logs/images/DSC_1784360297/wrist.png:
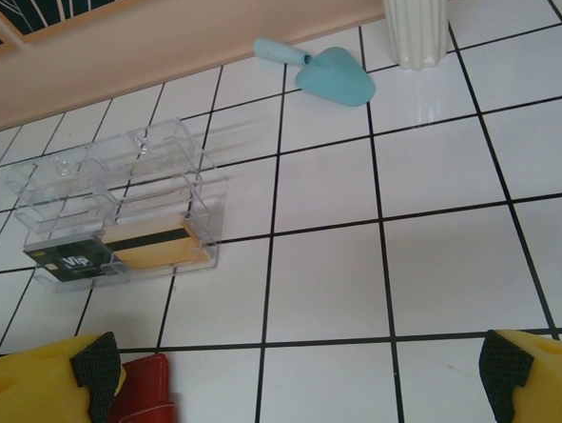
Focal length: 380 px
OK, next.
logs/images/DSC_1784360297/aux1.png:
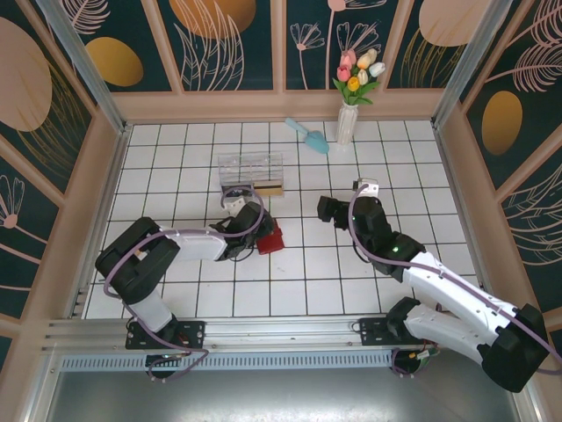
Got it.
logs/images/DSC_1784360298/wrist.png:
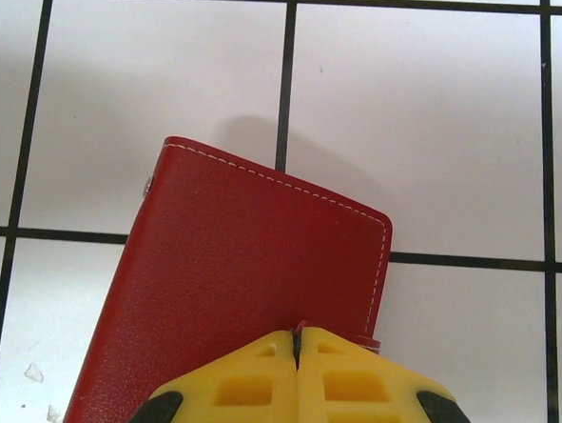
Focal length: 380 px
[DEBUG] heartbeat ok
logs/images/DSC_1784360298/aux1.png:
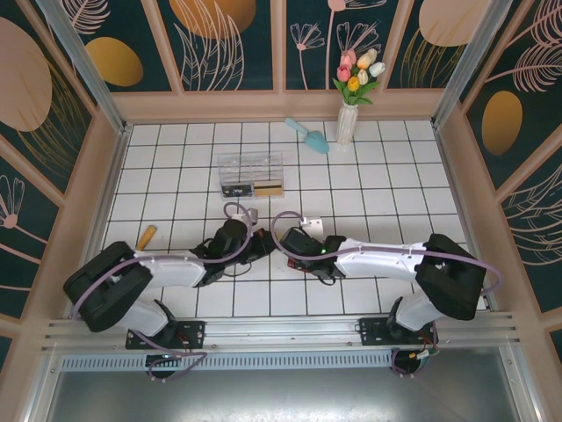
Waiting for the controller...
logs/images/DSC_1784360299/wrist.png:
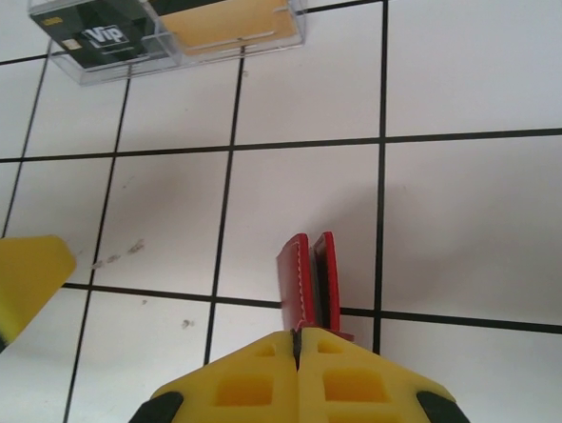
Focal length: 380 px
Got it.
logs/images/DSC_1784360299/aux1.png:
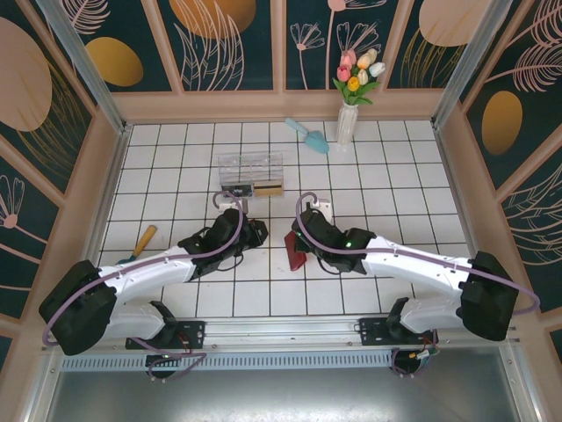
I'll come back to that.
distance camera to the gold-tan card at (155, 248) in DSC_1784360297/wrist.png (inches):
13.6
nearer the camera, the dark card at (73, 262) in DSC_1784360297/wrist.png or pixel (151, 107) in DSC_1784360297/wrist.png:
dark card at (73, 262) in DSC_1784360297/wrist.png
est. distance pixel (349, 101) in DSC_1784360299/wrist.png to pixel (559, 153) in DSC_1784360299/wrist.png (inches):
4.6
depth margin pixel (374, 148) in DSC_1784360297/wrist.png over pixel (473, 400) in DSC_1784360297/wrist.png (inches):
5.4
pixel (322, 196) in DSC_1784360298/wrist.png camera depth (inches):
4.6
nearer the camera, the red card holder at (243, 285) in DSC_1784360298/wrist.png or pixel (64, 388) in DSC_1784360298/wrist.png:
red card holder at (243, 285) in DSC_1784360298/wrist.png
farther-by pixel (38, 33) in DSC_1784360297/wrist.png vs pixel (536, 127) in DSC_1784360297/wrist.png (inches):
10.1
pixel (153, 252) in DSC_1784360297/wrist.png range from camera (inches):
13.8
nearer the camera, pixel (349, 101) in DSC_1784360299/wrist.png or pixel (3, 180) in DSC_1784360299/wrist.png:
pixel (349, 101) in DSC_1784360299/wrist.png
